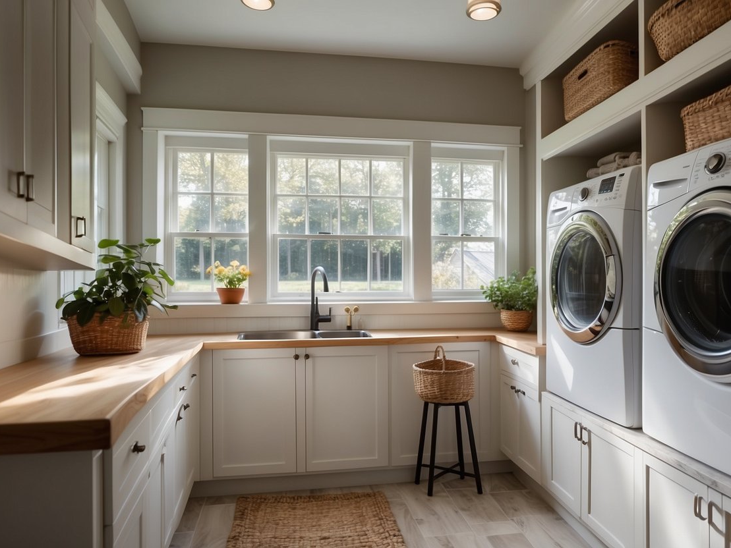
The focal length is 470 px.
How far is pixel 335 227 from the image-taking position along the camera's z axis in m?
3.27

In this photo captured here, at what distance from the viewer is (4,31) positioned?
1115mm

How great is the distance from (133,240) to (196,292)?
504 mm

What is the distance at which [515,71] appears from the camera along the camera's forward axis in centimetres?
339

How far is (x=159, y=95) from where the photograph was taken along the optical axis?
9.73 ft

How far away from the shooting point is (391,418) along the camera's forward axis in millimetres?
2715

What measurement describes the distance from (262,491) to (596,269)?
83.1 inches

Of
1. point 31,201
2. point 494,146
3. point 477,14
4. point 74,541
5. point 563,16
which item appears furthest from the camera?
point 494,146

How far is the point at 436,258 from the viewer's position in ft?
11.2

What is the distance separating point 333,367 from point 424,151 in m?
1.64

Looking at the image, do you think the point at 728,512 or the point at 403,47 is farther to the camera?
the point at 403,47

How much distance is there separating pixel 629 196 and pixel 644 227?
0.52ft

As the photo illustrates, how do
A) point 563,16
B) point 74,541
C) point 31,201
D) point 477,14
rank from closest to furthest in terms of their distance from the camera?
point 74,541 → point 31,201 → point 477,14 → point 563,16

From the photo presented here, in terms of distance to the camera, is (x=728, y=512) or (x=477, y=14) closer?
(x=728, y=512)

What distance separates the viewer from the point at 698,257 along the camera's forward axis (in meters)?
1.49

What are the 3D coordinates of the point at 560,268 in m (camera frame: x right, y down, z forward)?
(0.95, -0.03, 2.28)

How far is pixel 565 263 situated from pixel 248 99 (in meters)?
2.21

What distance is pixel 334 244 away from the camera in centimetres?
327

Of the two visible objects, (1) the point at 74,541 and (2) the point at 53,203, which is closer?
(1) the point at 74,541

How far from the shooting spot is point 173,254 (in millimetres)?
3093

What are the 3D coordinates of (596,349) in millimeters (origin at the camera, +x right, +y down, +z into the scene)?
(978, 319, 1983)

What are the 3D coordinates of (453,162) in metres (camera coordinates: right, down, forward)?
(0.64, -0.82, 3.43)

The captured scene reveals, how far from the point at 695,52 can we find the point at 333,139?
2.07m
